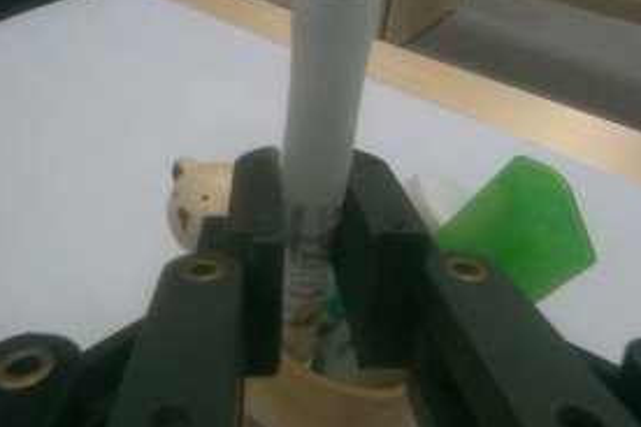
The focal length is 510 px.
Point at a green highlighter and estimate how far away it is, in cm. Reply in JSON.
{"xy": [516, 223], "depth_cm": 7.4}
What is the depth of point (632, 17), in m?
1.282
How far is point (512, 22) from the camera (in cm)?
204.9
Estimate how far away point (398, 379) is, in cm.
9.3
